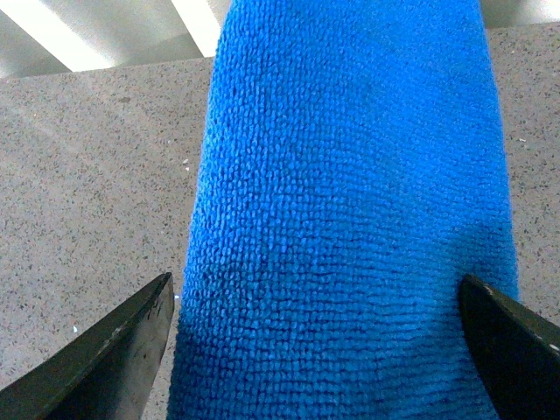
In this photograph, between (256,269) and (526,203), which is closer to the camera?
(256,269)

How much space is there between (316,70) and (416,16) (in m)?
0.062

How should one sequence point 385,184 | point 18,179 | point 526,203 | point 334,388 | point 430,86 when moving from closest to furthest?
point 334,388
point 385,184
point 430,86
point 526,203
point 18,179

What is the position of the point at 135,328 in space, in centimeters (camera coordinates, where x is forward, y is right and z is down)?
(7.7, -3.2, 2.5)

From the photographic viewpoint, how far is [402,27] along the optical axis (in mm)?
123

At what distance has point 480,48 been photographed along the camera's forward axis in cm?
14.0

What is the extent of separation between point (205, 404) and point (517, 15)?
366mm

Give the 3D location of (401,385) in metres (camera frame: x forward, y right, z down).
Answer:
(0.082, 0.029, 0.040)

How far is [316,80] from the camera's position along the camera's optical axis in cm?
9.6

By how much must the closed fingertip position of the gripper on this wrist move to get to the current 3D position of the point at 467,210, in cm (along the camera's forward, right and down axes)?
(1.0, 5.1, -2.3)

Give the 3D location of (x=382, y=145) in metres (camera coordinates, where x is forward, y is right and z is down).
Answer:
(0.101, 0.030, -0.020)

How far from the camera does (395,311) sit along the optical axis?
87mm

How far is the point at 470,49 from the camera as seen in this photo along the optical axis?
0.450ft

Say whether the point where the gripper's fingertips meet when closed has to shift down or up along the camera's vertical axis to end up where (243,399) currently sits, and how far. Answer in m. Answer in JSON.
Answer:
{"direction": "down", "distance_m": 0.017}

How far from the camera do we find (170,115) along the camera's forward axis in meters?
0.315

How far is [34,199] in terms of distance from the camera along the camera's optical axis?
12.38 inches

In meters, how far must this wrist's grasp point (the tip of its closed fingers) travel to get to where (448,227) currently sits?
0.046

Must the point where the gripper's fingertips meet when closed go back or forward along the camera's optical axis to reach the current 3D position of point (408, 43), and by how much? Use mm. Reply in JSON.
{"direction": "forward", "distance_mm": 21}

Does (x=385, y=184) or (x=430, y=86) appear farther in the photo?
(x=430, y=86)

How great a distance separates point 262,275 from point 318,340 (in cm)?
1.9

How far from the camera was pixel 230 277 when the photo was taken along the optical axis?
80 millimetres

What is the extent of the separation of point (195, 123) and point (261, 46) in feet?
0.737

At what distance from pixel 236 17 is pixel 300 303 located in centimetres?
8.0

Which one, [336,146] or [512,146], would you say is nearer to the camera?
[336,146]

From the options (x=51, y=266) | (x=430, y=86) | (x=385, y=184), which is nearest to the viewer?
(x=385, y=184)

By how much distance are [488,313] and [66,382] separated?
9.3 cm

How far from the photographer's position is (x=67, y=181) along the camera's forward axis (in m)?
0.314
